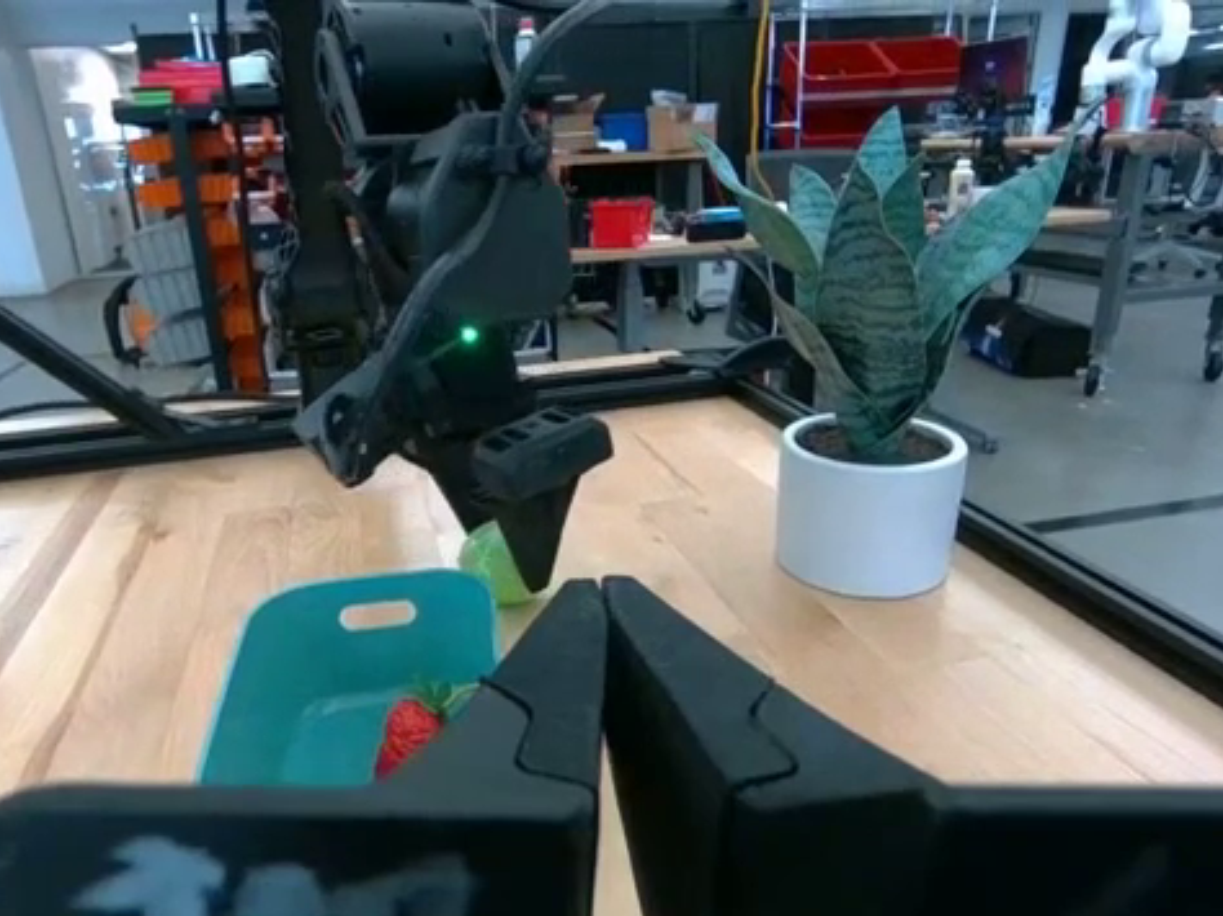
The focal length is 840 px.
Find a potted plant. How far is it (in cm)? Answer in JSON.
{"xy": [891, 279], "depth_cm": 37.2}
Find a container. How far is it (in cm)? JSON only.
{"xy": [318, 679], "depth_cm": 37.0}
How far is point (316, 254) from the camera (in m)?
0.644
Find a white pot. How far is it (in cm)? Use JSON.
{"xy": [863, 514], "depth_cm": 42.8}
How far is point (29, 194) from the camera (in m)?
4.584
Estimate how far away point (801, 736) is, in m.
0.064
